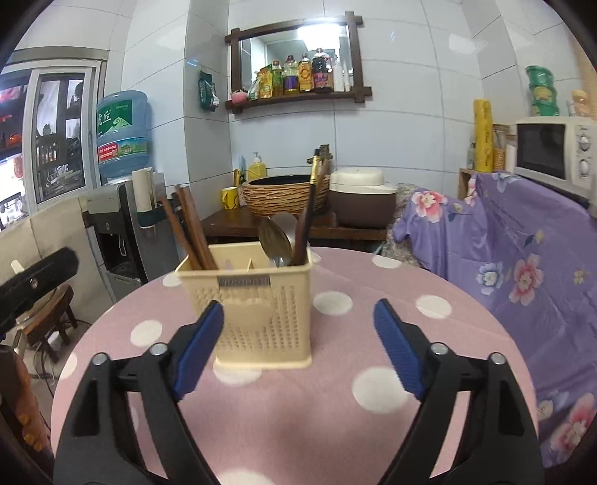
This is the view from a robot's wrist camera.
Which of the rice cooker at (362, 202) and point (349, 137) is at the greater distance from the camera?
Point (349, 137)
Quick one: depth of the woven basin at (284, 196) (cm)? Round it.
Approx. 81 cm
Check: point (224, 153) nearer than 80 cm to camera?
No
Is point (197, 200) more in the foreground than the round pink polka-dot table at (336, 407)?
No
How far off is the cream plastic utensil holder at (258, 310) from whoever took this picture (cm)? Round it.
Approx. 23 cm
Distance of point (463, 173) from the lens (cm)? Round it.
Approx. 95 cm
